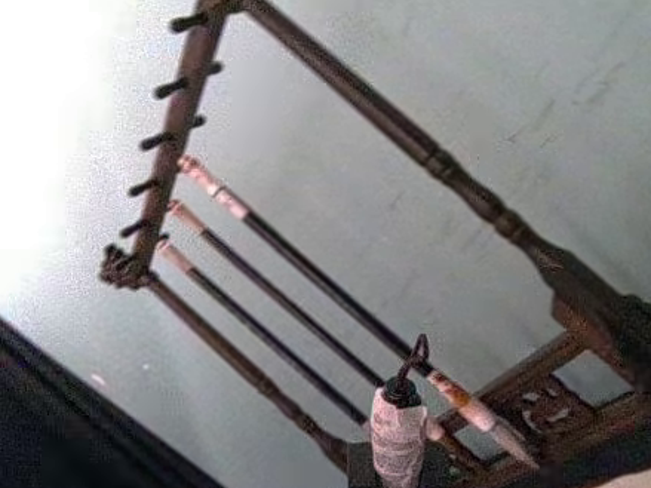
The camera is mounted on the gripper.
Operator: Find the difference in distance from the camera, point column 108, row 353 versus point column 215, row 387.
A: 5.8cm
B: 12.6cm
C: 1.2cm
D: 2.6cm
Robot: B
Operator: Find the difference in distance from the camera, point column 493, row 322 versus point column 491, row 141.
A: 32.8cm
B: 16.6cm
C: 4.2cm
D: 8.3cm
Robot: D
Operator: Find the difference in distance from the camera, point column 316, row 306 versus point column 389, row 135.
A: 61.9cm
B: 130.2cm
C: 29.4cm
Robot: C
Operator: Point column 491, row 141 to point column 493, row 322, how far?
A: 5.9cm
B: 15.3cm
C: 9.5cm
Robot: B
